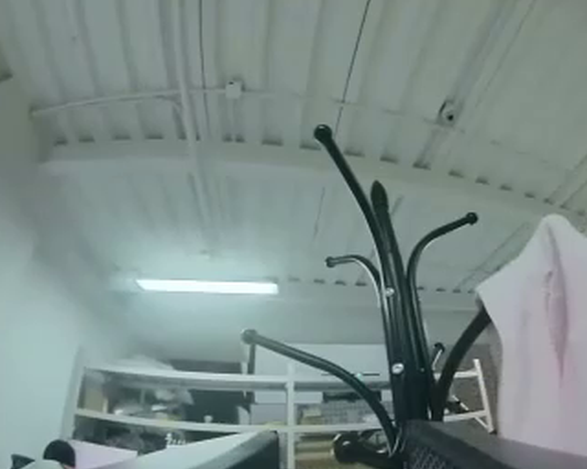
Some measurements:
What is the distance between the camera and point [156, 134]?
I'd estimate 1.67 m.

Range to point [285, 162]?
Roughly 1.62 m from the viewpoint.

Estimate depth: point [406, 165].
It's roughly 1.71 m from the lens.

